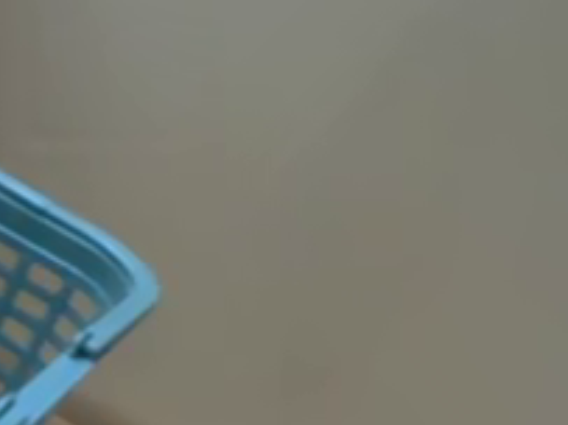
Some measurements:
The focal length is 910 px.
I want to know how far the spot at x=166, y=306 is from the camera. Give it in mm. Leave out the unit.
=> 918
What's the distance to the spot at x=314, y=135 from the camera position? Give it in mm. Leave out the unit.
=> 852
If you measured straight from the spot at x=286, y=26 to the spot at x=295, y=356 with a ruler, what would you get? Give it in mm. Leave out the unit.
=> 311
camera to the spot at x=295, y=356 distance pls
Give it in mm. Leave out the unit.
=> 896
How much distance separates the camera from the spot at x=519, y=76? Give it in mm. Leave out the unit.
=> 799
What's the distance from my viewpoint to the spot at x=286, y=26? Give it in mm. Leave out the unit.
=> 840
